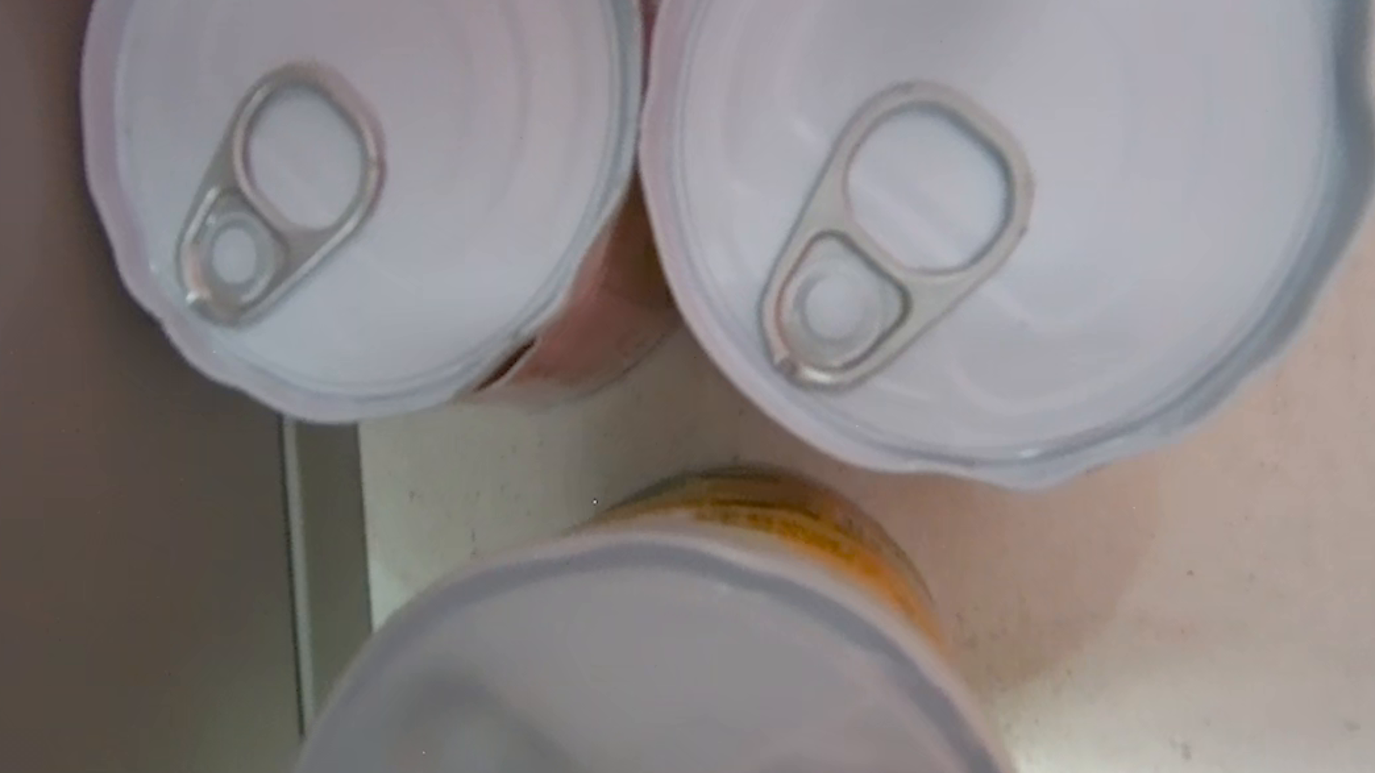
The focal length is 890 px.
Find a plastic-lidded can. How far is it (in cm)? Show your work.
Position in the image: (1012, 134)
Opposite edges: (642, 134), (1368, 93)
Span in pixels = sqrt((1368 - 642)^2 + (134 - 93)^2) = 727 px
Physical span: about 7.4 cm
Distance from the camera = focal length * physical span / span in pixels = 890 * 7.4 / 727 = 9.1 cm
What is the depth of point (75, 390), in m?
0.116
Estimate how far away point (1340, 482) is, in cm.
14.2
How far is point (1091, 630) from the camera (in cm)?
14.9
